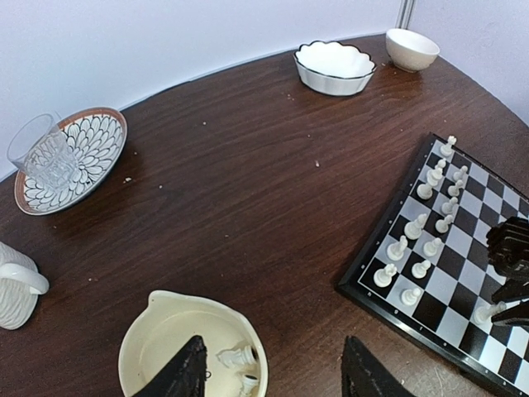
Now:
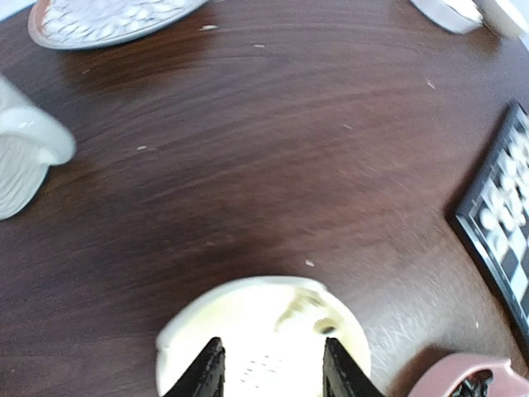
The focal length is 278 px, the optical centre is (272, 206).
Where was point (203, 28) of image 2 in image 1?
[125, 181]
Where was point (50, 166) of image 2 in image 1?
[38, 295]
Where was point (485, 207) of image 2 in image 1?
[381, 266]
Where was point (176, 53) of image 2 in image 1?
[107, 206]
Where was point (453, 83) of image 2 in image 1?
[347, 151]
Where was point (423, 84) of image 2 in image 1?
[309, 168]
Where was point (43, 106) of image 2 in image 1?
[32, 253]
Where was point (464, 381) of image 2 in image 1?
out of view
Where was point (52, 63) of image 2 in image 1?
[34, 221]
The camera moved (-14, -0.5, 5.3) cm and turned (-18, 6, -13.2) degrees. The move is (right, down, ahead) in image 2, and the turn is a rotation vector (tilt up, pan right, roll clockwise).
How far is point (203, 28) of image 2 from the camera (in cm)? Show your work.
Same point in image 1: (125, 181)
Lens distortion: too large to triangulate
Depth by eye ≈ 23.0 cm
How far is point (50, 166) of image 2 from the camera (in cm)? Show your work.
Same point in image 1: (38, 295)
Lens distortion: too large to triangulate
Depth by eye ≈ 17.5 cm
